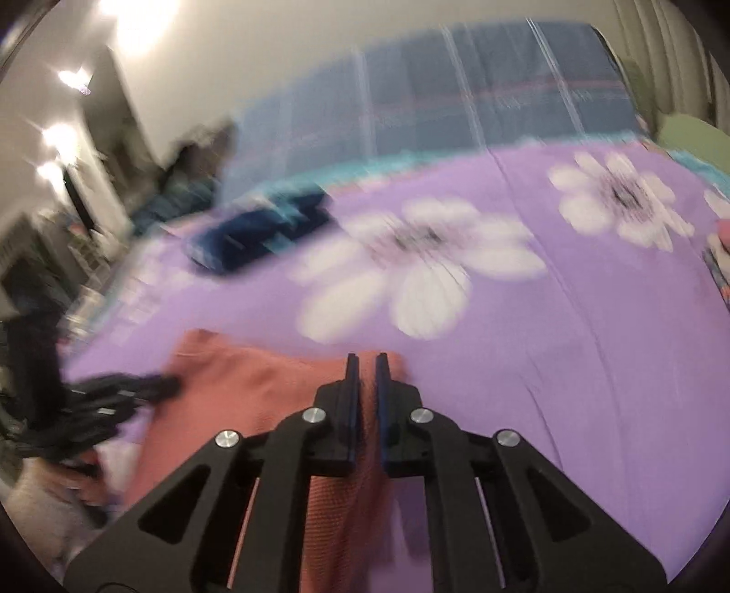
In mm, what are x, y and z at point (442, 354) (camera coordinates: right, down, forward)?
(44, 37, 154)

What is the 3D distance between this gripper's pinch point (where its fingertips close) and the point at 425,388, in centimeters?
3.7

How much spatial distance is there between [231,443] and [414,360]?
0.115 metres

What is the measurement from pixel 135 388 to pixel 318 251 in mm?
230

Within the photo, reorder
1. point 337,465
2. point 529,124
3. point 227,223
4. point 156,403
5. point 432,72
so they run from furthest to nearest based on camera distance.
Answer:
point 432,72
point 529,124
point 227,223
point 156,403
point 337,465

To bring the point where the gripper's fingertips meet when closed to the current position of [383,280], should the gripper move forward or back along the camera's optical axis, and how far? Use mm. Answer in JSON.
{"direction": "forward", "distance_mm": 95}

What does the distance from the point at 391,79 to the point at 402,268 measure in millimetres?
783

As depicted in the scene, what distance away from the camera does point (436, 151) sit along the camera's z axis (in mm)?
675

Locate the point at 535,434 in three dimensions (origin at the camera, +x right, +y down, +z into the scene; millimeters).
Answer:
(78, 67, 99)

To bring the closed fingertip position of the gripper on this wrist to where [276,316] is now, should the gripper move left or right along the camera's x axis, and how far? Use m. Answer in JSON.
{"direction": "left", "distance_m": 0.080}

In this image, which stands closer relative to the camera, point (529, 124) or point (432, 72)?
point (529, 124)

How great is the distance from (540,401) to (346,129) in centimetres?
84.8

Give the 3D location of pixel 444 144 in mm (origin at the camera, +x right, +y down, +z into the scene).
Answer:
(213, -393, 667)

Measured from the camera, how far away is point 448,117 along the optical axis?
65.6 cm

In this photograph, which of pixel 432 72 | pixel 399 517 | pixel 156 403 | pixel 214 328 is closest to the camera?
pixel 399 517

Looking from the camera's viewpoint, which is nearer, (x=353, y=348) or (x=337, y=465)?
(x=337, y=465)

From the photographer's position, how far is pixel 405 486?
0.335ft

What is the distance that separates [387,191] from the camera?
46.2 centimetres

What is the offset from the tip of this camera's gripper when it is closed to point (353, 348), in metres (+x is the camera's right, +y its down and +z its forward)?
(-0.009, 0.002, 0.052)

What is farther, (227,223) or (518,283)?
(227,223)

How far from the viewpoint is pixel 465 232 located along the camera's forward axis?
27.4 cm

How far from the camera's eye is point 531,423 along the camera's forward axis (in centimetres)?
10.4

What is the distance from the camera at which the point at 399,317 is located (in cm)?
18.6

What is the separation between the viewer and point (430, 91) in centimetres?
66.0

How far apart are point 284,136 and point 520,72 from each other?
0.803 m

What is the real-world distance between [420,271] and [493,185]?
24.5cm

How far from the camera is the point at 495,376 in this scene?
0.430ft
